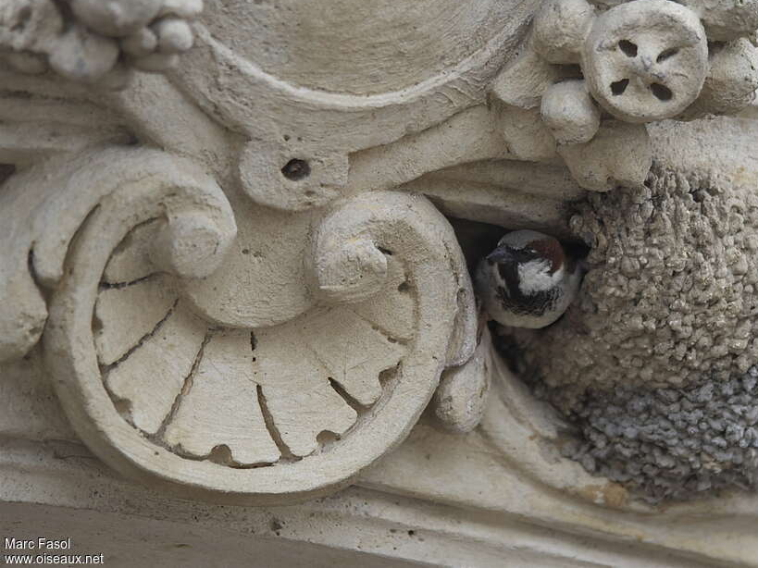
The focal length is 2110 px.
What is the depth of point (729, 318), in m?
1.160
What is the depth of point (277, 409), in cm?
111.4
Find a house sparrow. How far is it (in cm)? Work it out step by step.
Pixel: (527, 280)
Opposite edges: (478, 295), (578, 264)
Apparent size = √((578 − 478)² + (295 − 264)²) = 105 px
Physical size ≈ 5.8 cm
Depth = focal length × physical size ÷ apparent size = 2110 × 5.8 ÷ 105 = 116.6 cm
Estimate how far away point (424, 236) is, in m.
1.113
